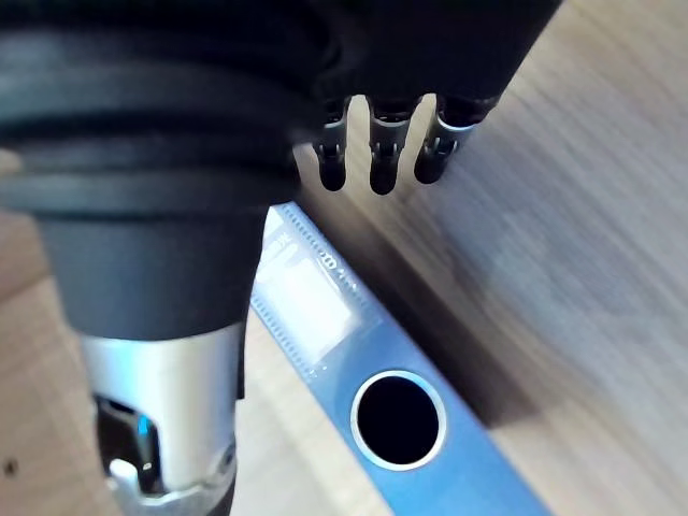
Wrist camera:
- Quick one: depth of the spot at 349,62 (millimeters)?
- 50 mm
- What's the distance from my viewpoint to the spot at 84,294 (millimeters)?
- 48 mm
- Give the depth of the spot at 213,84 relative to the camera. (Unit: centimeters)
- 3 cm
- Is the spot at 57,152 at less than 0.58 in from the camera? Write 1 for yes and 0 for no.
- 0
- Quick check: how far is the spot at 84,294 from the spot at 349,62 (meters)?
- 0.05 m
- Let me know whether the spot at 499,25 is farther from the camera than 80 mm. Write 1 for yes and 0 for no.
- 0
